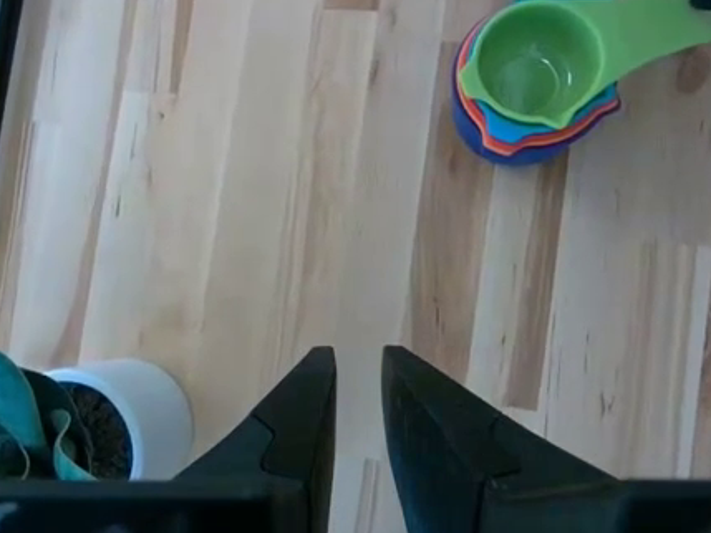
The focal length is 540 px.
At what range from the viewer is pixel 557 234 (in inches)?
13.74

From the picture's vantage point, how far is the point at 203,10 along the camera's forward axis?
0.39m

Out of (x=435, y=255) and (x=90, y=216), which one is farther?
(x=90, y=216)

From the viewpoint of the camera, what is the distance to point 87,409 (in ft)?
0.98

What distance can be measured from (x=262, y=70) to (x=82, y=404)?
0.823ft

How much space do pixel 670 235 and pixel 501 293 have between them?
107mm

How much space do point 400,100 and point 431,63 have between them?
0.03 metres

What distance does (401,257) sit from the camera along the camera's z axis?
0.36m

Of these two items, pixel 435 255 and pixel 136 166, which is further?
pixel 136 166

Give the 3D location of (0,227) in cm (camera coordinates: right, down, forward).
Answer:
(-26.8, -3.0, 38.4)

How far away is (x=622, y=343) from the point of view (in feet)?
1.11

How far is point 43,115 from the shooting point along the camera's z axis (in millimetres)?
389

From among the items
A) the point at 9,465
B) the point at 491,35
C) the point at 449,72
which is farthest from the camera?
the point at 449,72

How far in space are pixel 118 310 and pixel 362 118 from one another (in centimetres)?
21.8

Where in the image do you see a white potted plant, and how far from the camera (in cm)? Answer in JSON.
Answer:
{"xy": [120, 414], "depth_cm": 29.1}

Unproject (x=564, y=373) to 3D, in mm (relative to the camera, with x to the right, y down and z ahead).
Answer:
(129, 66, 341)

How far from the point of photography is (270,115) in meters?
0.37

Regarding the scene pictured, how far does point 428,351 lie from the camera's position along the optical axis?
1.146 ft
